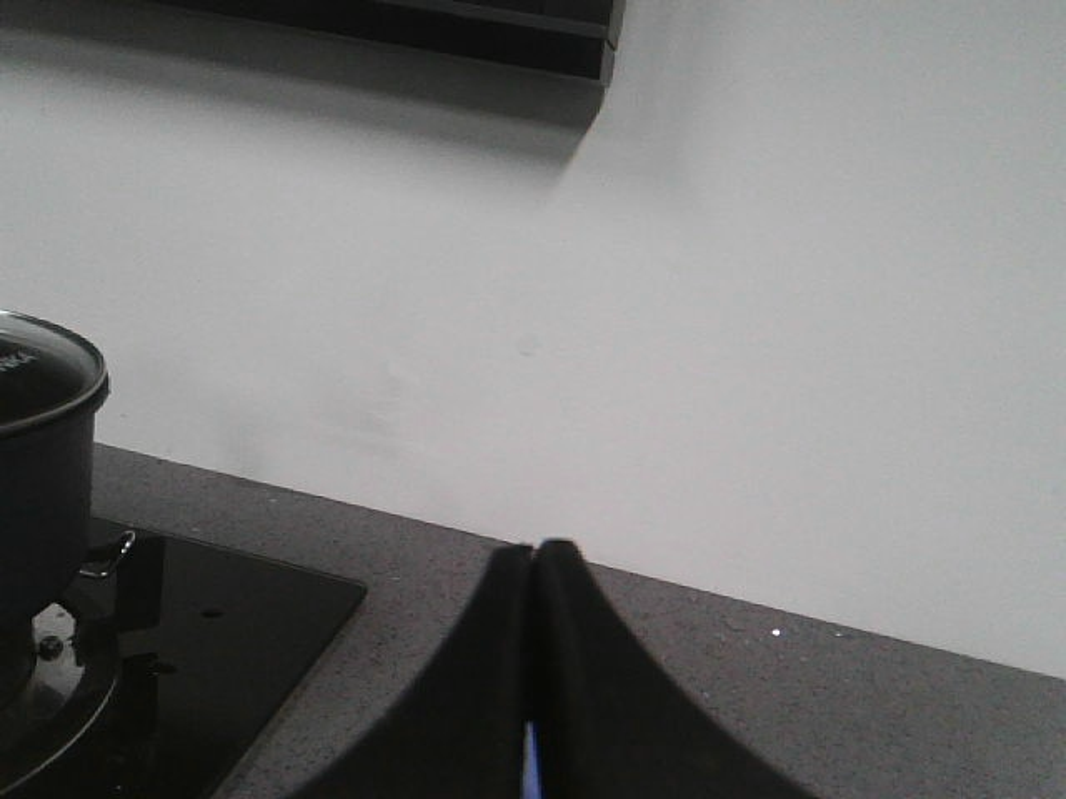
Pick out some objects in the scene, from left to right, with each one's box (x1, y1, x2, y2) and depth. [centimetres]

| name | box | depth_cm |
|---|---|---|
| black cooking pot | [0, 311, 108, 631] | 31.7 |
| black stovetop | [8, 529, 365, 799] | 41.5 |

